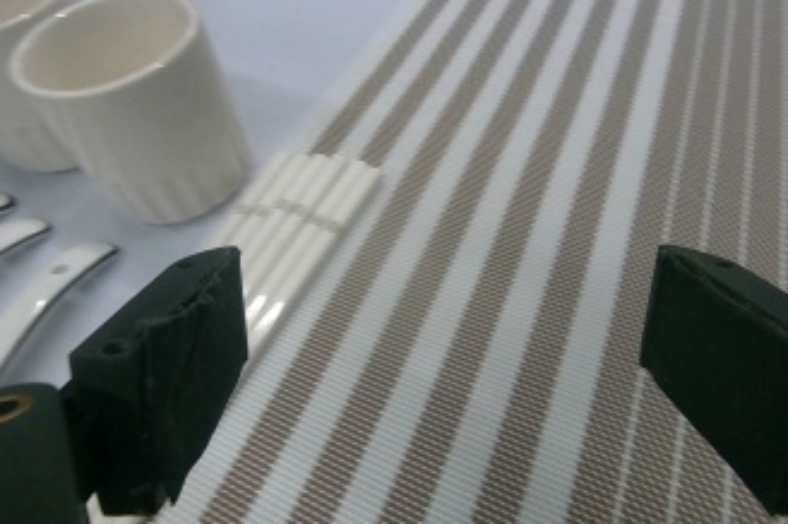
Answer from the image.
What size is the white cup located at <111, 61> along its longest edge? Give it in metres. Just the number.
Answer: 0.086
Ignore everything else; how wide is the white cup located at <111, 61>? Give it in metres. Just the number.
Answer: 0.057
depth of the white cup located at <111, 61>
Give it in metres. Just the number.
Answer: 0.203
